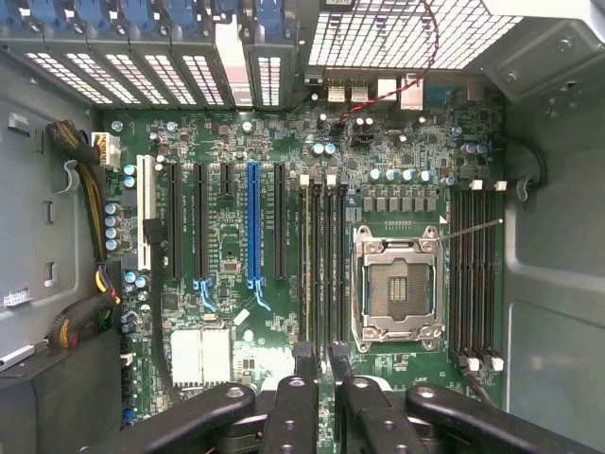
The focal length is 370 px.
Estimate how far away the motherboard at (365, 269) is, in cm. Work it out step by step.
Actual size ≈ 30.3 cm
Endpoints: (124, 288), (501, 259)
Apparent size = sqrt((501 - 124)^2 + (288 - 259)^2) = 378 px
Depth = focal length * actual size / apparent size = 370 * 30.3 / 378 = 29.7 cm
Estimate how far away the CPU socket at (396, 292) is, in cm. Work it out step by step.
Actual size ≈ 8.3 cm
Endpoints: (396, 238), (397, 341)
Apparent size = sqrt((397 - 396)^2 + (341 - 238)^2) = 103 px
Depth = focal length * actual size / apparent size = 370 * 8.3 / 103 = 29.8 cm
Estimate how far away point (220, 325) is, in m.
0.29
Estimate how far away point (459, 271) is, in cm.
30.7
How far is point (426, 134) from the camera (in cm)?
30.4
